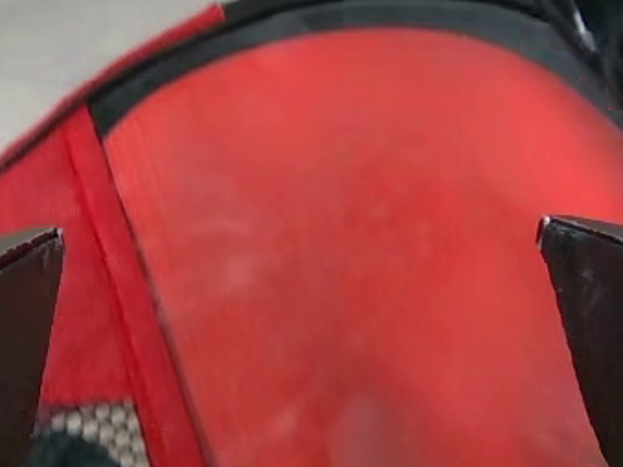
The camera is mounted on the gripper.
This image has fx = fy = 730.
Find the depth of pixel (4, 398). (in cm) The camera is 7.7 cm from pixel (4, 398).
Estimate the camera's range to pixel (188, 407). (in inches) 6.9 in.
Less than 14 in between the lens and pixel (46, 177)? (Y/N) Y
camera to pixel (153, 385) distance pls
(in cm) 17.5 cm.
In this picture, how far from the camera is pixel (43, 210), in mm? Around 184 mm.
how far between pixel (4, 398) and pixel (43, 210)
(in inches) Roughly 4.6 in.
